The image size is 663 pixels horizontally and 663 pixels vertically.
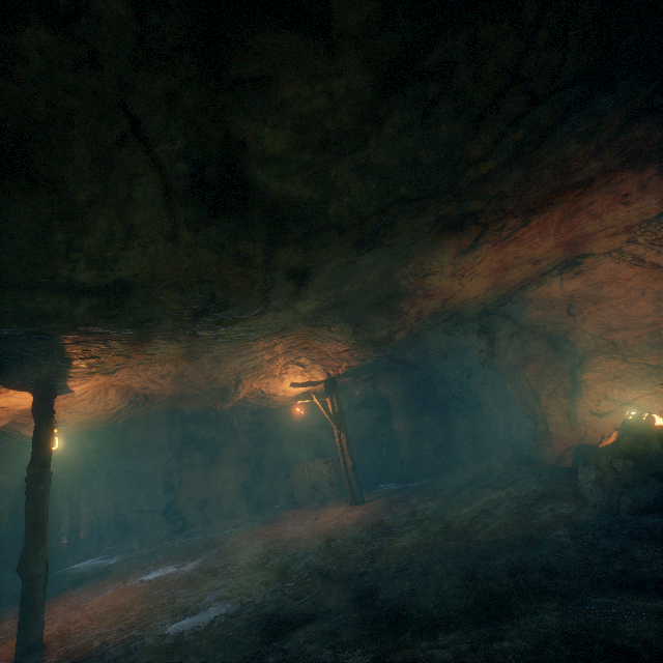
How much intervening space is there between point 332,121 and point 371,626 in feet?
18.6

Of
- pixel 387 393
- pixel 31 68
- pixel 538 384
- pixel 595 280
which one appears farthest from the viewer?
pixel 387 393

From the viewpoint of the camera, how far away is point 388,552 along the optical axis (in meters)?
6.27

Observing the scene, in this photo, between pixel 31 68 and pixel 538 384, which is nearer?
pixel 31 68

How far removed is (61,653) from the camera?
5410 mm

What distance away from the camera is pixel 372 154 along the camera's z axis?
11.9 feet

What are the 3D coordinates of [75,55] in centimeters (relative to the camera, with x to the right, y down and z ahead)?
(-173, -186, 223)

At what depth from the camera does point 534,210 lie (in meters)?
5.45

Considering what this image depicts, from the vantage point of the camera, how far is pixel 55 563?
13.7m

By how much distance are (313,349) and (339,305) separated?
378 centimetres

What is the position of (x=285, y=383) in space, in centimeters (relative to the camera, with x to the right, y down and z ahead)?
(-179, 203, 1285)

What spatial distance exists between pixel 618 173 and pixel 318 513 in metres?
12.3

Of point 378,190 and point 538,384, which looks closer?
point 378,190

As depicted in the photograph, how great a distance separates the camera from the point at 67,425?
10.4 meters

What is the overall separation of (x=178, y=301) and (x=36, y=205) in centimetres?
207

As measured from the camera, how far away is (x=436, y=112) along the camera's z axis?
3344mm

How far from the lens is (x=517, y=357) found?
36.8ft

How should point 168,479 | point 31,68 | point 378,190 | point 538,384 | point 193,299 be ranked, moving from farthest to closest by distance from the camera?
point 168,479, point 538,384, point 193,299, point 378,190, point 31,68

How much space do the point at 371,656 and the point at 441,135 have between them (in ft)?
17.8

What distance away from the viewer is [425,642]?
3281 millimetres

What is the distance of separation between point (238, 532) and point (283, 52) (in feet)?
45.0

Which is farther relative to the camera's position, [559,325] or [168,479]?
[168,479]

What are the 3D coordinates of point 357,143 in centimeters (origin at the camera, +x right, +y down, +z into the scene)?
(28, -198, 348)
